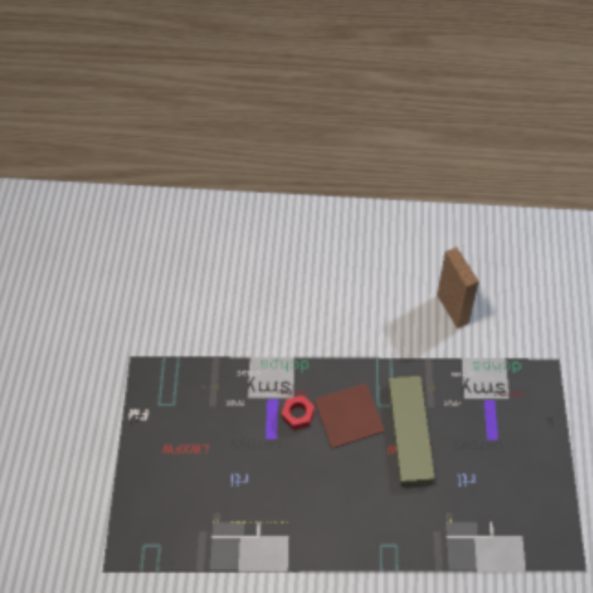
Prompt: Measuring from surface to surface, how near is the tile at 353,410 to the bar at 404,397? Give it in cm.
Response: 0.9 cm

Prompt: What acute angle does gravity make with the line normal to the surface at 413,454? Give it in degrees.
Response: 0 degrees

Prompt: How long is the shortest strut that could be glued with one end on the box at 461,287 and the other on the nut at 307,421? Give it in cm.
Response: 16.2 cm

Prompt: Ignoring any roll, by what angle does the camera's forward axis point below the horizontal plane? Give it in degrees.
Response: 59 degrees

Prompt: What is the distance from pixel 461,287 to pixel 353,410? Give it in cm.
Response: 14.9 cm

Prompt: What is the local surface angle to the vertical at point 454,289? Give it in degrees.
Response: 0 degrees

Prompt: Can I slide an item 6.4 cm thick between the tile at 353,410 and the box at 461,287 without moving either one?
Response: Yes

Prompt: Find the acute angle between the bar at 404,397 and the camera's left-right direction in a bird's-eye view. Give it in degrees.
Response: 87 degrees

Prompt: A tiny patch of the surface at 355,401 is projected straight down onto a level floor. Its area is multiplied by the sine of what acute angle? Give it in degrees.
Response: 90 degrees

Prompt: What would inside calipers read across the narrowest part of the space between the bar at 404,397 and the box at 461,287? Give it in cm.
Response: 6.8 cm

